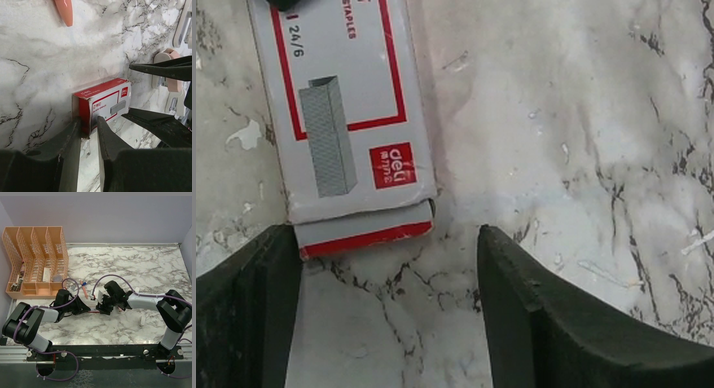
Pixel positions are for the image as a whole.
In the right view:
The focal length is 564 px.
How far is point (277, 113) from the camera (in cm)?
13.7
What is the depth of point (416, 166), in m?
0.141
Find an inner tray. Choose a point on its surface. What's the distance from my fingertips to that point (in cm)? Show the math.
Where the fingertips would meet: pixel (386, 237), depth ~ 14.9 cm
Inner tray: pixel (366, 231), depth ~ 14.4 cm
Forward = object depth - fingertip depth = 14.4 - 14.9 = -0.5 cm
Right of the fingertips ~ -0.5 cm
Down from the fingertips ~ -0.2 cm
Total distance = sqrt(forward**2 + right**2 + down**2) = sqrt((-0.5)**2 + (-0.5)**2 + (-0.2)**2) = 0.7 cm
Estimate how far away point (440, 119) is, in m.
0.151
